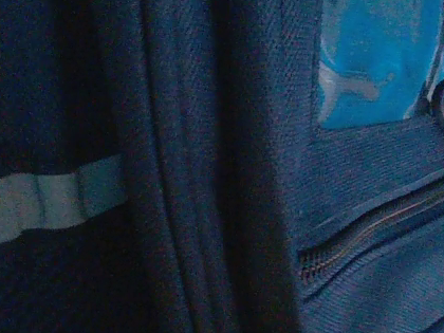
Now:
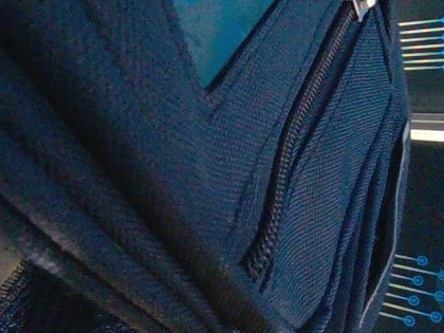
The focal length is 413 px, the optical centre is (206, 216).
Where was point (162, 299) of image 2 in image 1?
moved
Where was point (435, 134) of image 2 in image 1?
out of view
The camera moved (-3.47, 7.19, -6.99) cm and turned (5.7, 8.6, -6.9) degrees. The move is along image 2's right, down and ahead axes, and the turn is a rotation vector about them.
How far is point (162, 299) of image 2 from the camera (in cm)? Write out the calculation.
In image 1: it moved, so can't triangulate
Depth by eye: about 7.2 cm
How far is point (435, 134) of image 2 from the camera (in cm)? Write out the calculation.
In image 1: out of view, so can't triangulate
Depth by eye: about 76.9 cm
